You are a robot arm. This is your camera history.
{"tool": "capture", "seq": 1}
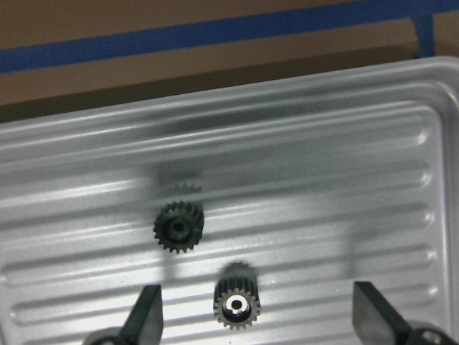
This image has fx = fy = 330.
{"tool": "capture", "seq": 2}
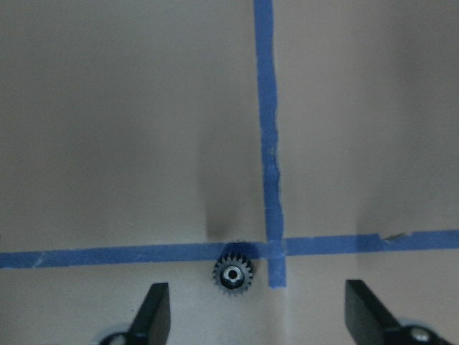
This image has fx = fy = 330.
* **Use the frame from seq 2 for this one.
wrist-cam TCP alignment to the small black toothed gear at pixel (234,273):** 1.0 centimetres to the left / 0.0 centimetres up
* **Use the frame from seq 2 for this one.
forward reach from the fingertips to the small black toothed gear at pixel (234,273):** 2.2 centimetres
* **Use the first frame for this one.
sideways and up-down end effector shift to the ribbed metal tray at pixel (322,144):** 2.9 centimetres to the right / 7.1 centimetres up
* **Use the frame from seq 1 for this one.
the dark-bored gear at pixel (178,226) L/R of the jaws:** Left
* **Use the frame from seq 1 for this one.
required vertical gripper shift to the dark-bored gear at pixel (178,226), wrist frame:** 3.6 centimetres up
